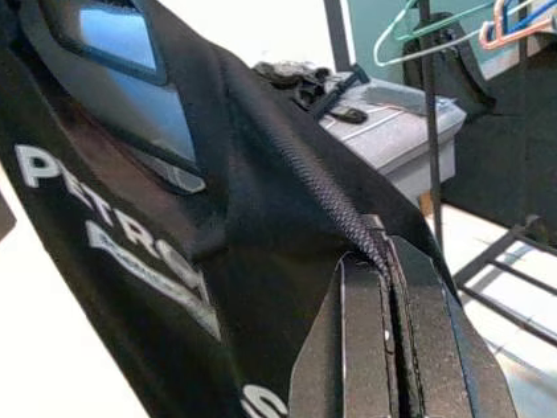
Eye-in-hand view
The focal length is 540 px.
- Tell me the distance from the viewpoint to the point at column 527, row 378. Answer in millimeters. Number only.
= 964
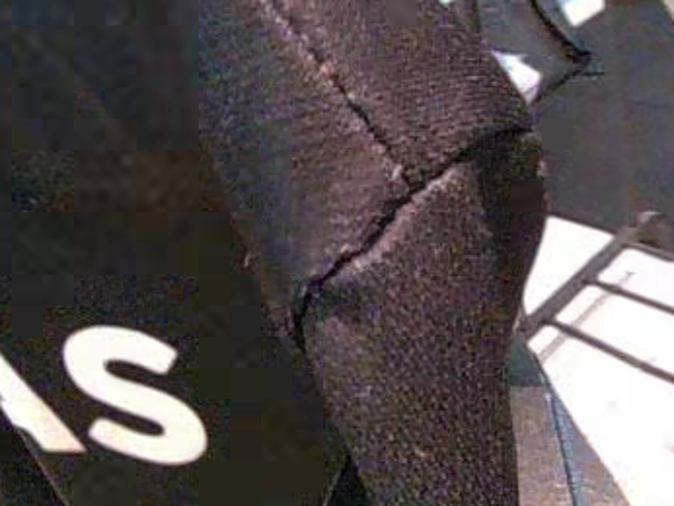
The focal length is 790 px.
- Tell me the distance from the viewpoint to the point at column 575, row 285. Answer in millimeters. Number only.
= 1025
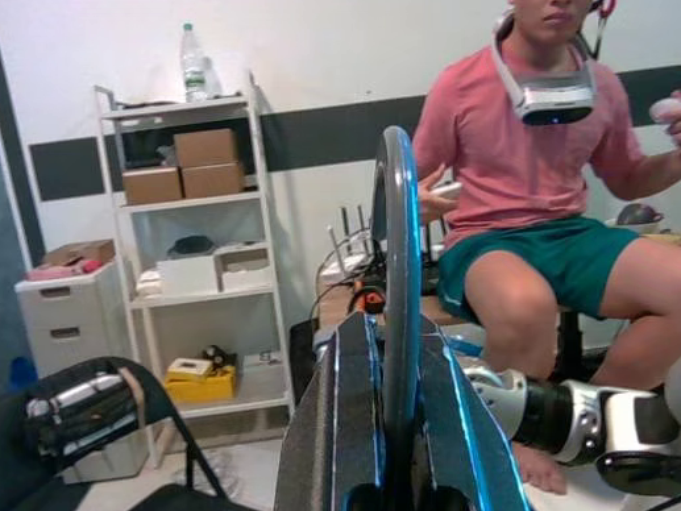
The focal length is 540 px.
- Tell me the distance from the viewpoint to the point at column 673, row 379. Answer in millimeters. Number only.
= 362
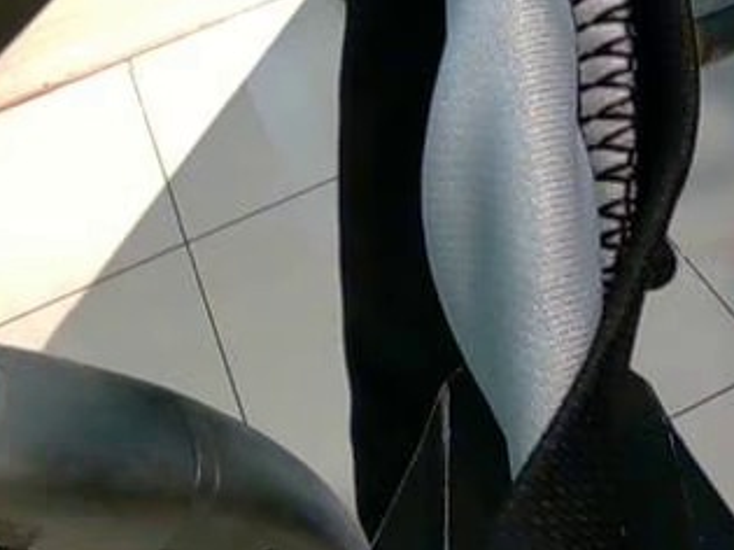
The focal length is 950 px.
- Tell me the distance from the viewpoint to the point at column 147, row 243. Answer in millimeters. Number only.
= 1287
